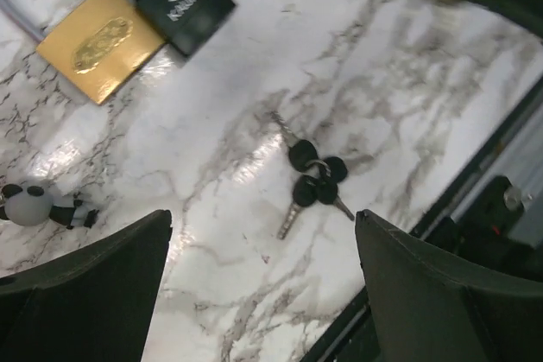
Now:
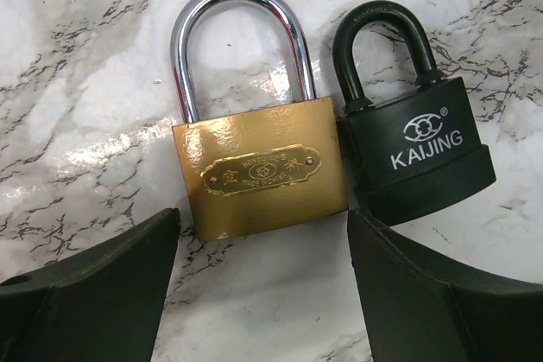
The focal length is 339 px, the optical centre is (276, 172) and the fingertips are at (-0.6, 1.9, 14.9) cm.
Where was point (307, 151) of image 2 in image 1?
[118, 19]
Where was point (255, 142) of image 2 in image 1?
[87, 30]
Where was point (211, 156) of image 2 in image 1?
[69, 51]
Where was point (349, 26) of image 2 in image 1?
out of view
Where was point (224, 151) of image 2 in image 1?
[74, 44]
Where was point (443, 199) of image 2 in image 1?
[212, 25]
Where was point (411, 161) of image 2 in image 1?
[182, 12]
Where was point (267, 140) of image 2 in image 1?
[92, 25]
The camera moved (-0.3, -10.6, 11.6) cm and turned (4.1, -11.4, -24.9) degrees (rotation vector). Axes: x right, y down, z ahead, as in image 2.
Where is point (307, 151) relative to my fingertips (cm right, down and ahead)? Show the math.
Match in image 1: (118, 19)
Lens distortion: small
Corrected for the turn = (118, 19) rotated by (-4.1, 11.4, 24.9) degrees = (262, 19)
Shift in y = 19 - 151 = -132 px
Pixels from centre = 19 - 172 = -153 px
Depth = (focal length * move down - pixels from centre * move ahead) / shift = (339 * (-10.6) - (-153) * 11.6) / (-132) = (-3593.4 - (-1774.8)) / (-132) = -1818.6 / (-132) = 13.8 cm
Right of the camera = (x - centre x) * depth / focal length = (307 - 276) * 13.8 / 339 = 1.3 cm
Down from the camera = (y - centre y) * depth / focal length = (151 - 172) * 13.8 / 339 = -0.9 cm
From the fingertips = (right, down, depth) - fingertips = (1.3, -0.9, 13.8) - (-0.6, 1.9, 14.9) = (1.9, -2.8, -1.1) cm
Would closing now pinch that exact spot? no
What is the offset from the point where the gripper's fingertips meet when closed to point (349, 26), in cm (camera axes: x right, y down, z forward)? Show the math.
Match in image 1: out of view, so can't triangulate
Estimated depth ≈ 13.6 cm
Right of the camera = (x - centre x) * depth / focal length = (349 - 276) * 13.6 / 339 = 2.9 cm
Down from the camera = (y - centre y) * depth / focal length = (26 - 172) * 13.6 / 339 = -5.9 cm
From the fingertips = (right, down, depth) - fingertips = (2.9, -5.9, 13.6) - (-0.6, 1.9, 14.9) = (3.5, -7.8, -1.3) cm
Would closing now pinch that exact spot? no
